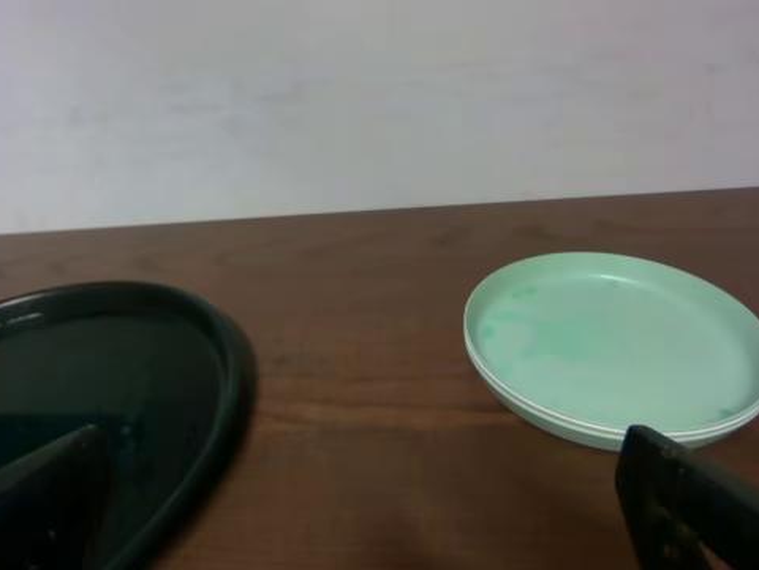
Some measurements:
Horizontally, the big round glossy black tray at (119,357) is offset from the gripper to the left.
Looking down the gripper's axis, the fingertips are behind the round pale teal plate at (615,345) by 23.5cm.
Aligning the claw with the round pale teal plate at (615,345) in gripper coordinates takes 17.9cm right and 11.6cm down.
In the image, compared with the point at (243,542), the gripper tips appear higher.
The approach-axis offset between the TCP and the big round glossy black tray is 28.8cm.
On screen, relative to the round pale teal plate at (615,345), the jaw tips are lower.
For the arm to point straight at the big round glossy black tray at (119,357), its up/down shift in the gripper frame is 16.1cm down.
